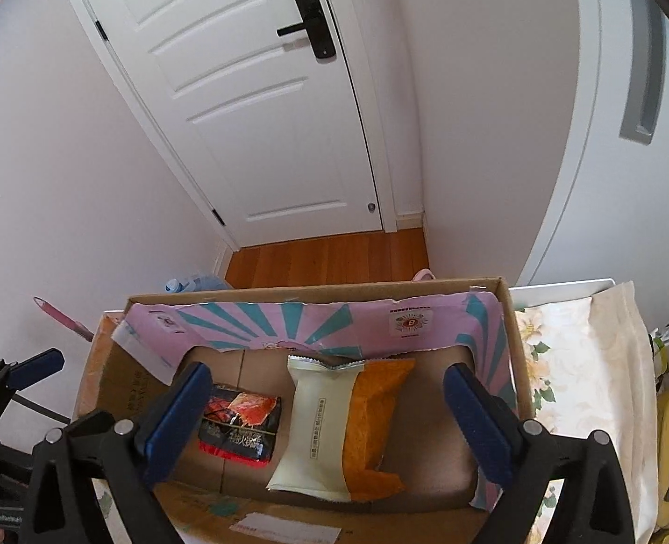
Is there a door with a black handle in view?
Yes, there is.

How far back from the lens is the white door at (255, 107)? Measure in cm.
85

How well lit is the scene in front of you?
The scene is fairly evenly lit, though the inside of the box is somewhat darker than the walls.

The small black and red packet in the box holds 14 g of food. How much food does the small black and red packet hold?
The small black and red packet holds 14 g of food.

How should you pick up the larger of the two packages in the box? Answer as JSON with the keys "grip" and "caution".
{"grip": "close the fingers gently on both sides of its middle", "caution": "avoid squeezing hard, as the wrapper or contents could be damaged"}

In this picture, how far from the camera is the wooden floor strip at (325, 257)? Measure in cm.
132

